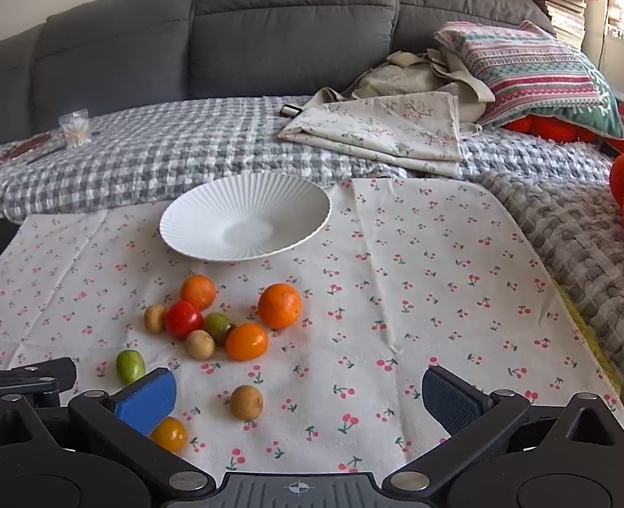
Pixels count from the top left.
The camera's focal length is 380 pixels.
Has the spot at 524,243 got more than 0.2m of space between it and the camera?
Yes
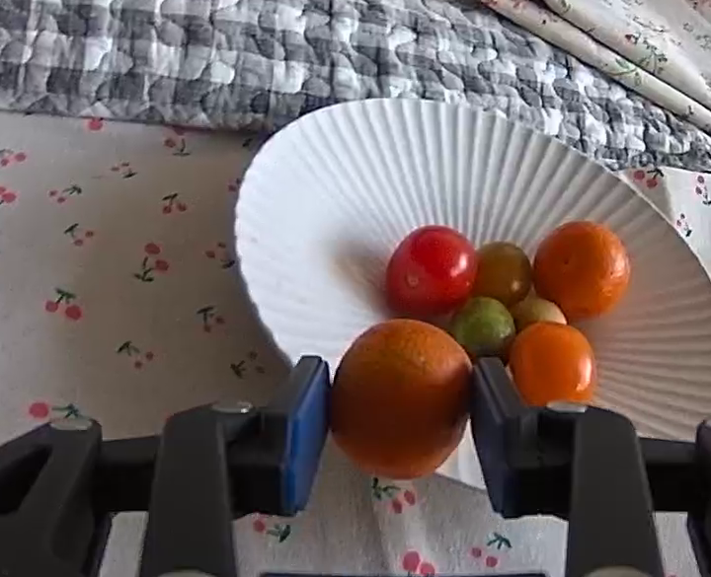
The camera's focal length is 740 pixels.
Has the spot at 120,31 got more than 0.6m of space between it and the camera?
No
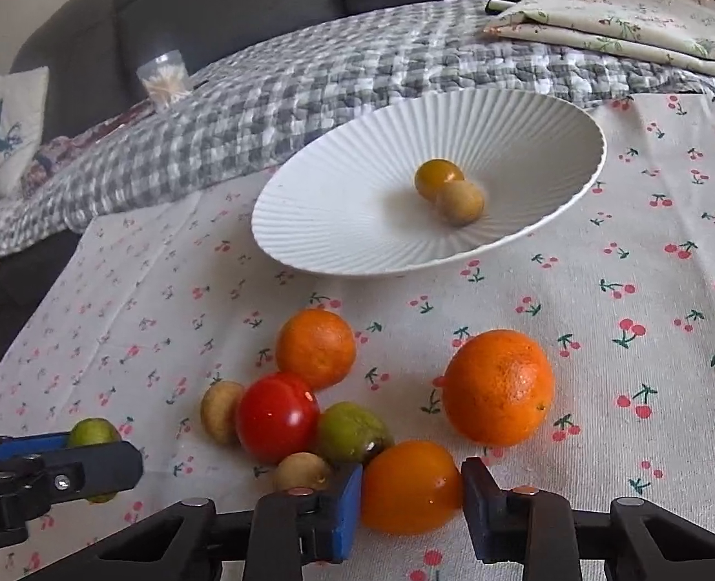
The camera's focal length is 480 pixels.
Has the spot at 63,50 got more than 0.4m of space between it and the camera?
Yes
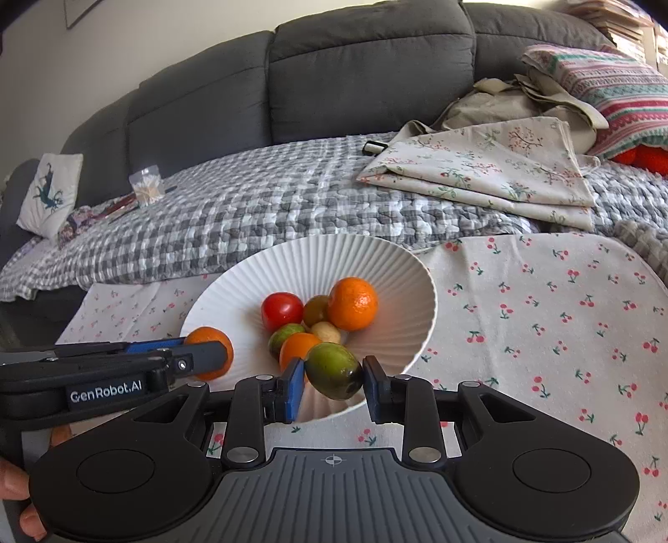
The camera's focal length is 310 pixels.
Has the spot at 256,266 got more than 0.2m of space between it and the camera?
Yes
